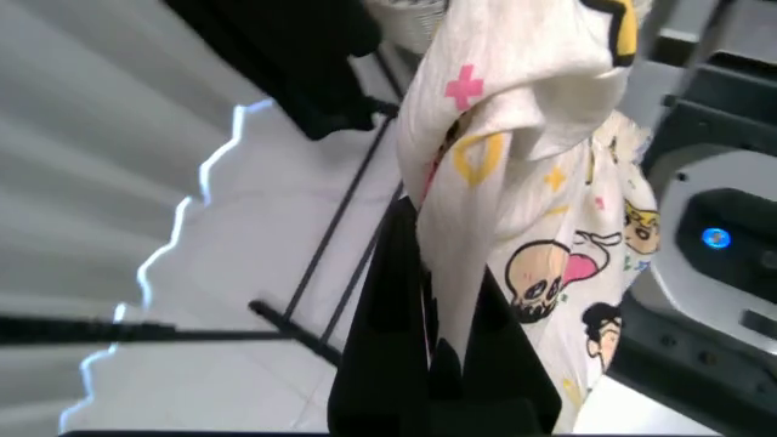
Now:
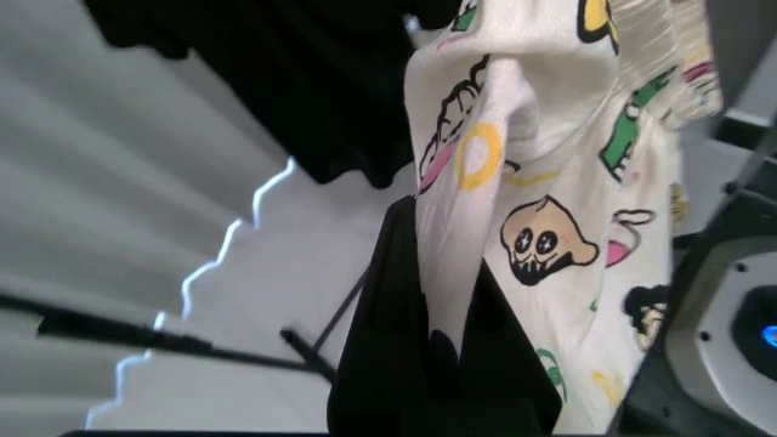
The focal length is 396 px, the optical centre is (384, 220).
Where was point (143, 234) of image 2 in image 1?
[83, 225]
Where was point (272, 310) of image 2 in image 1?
[237, 284]
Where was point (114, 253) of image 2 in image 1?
[53, 249]
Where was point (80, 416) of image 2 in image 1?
[53, 420]
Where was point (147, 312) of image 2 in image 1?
[102, 306]
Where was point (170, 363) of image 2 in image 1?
[139, 353]
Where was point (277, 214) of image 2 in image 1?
[229, 183]
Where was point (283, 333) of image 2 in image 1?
[252, 305]
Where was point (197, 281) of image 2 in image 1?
[153, 266]
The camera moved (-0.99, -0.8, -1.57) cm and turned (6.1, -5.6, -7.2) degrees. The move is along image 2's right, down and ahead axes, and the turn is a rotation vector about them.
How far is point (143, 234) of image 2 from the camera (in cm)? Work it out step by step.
Match in image 1: (83, 225)
Lens distortion: small
With the camera's turn undone = (83, 225) rotated by (-6.1, 5.6, 7.2) degrees = (138, 232)
Disparity in x = 138 - 143 = -5 px, too small to triangulate
Depth ≈ 121.6 cm
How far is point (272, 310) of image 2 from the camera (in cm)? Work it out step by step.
Match in image 1: (237, 284)
Lens distortion: small
With the camera's turn undone = (237, 284) rotated by (-6.1, 5.6, 7.2) degrees = (268, 309)
Disparity in x = 268 - 272 = -4 px, too small to triangulate
Depth ≈ 128.5 cm
